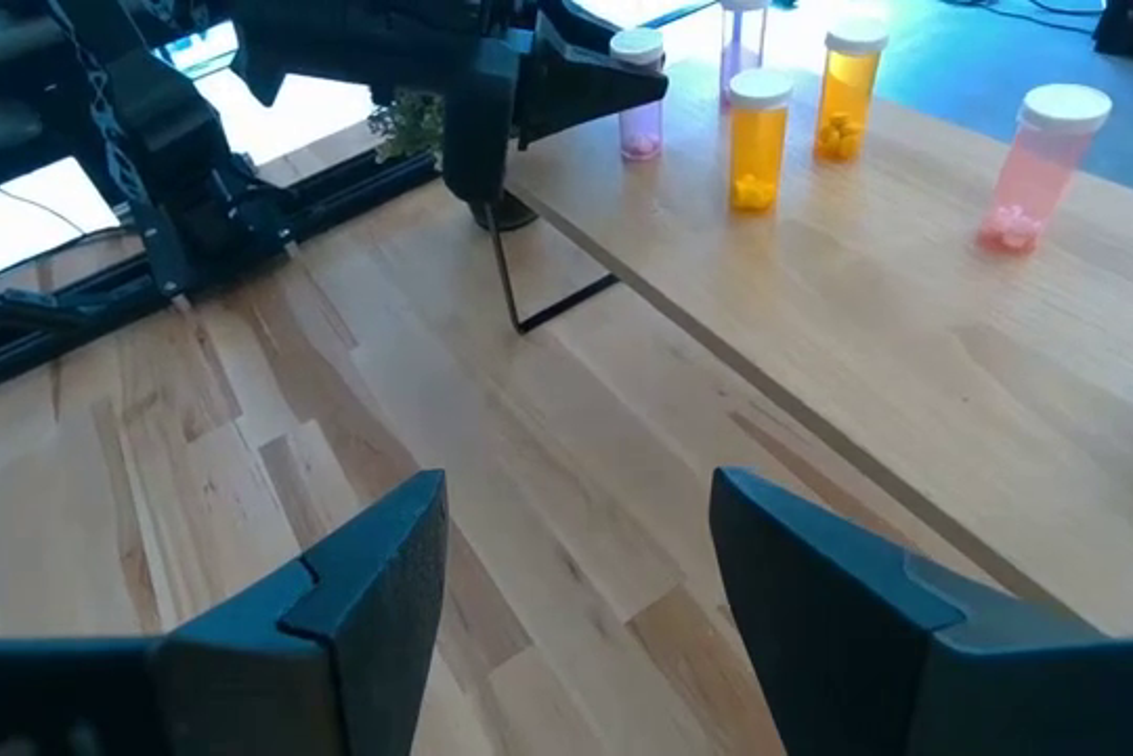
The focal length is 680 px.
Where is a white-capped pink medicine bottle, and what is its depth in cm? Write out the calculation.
Location: (1064, 108)
Endpoints: (1009, 151), (1068, 183)
Apparent size = sqrt((1068 - 1009)^2 + (183 - 151)^2) = 67 px
Actual size ≈ 2.5 cm
Depth = focal length * actual size / apparent size = 680 * 2.5 / 67 = 25.4 cm
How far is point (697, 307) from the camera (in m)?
0.292
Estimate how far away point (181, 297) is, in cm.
59.6
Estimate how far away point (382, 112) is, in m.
0.509
